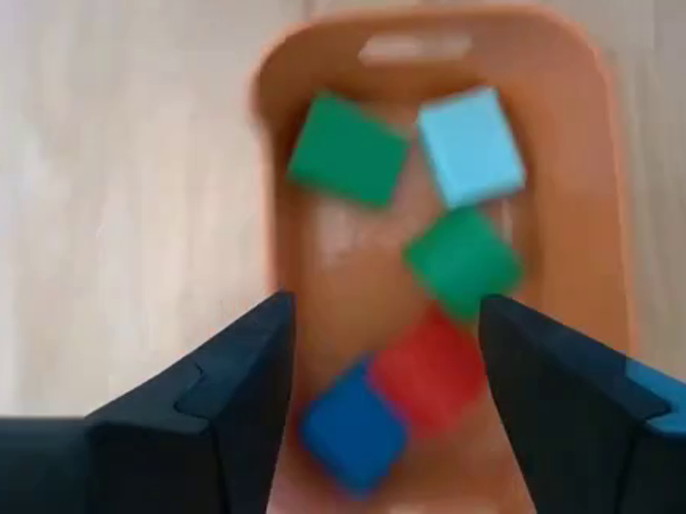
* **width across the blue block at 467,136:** 3.0 centimeters
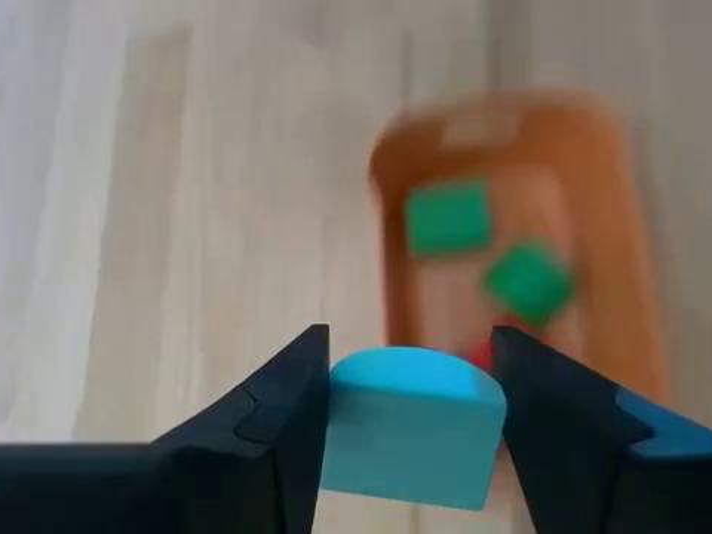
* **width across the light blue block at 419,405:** 3.4 centimeters
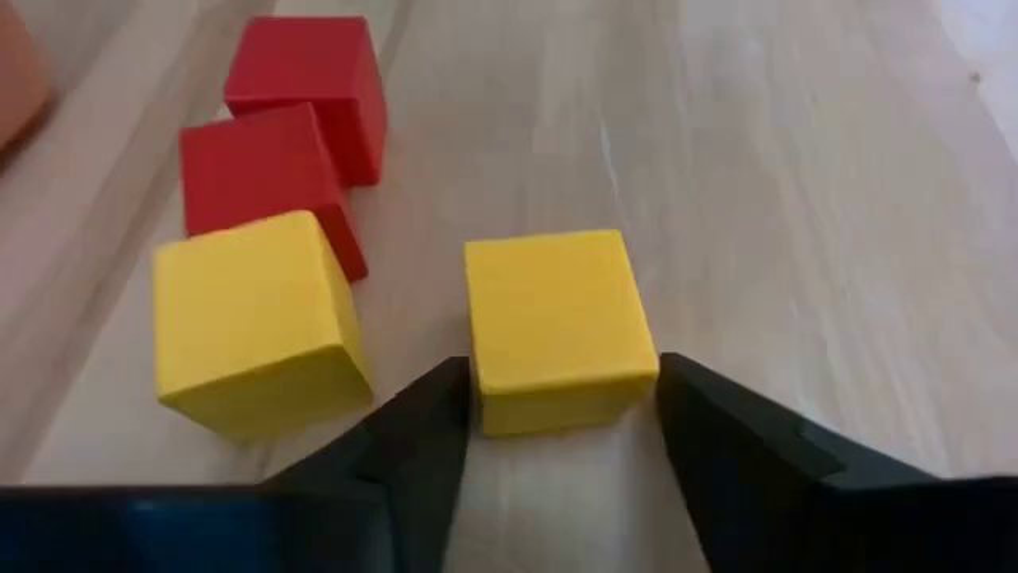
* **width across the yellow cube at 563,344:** 3.0 centimeters
